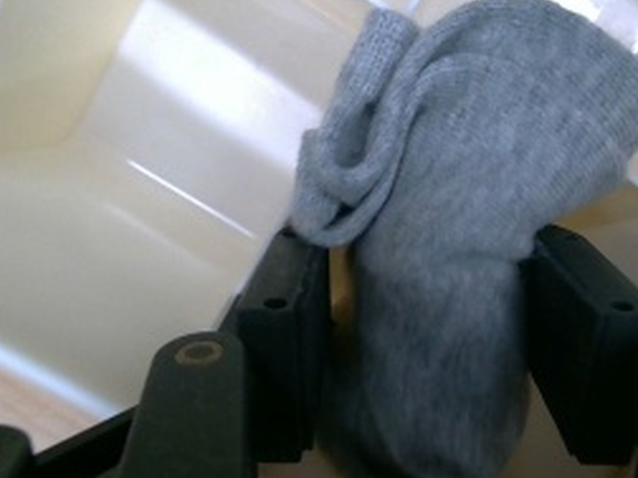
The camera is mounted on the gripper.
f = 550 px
[INFO] the spot at 631,269 z distance from camera (centimetres): 9.1
[INFO] measured depth of the spot at 11,231 (centimetres): 10.0
[INFO] measured distance the spot at 631,269 to the spot at 11,231 (centimetres): 10.8
[INFO] depth at the spot at 74,324 (centimetres): 8.8
[INFO] the spot at 94,239 camera depth (centimetres): 11.5
[INFO] the spot at 186,160-the spot at 153,251 closer to camera: spot at 153,251
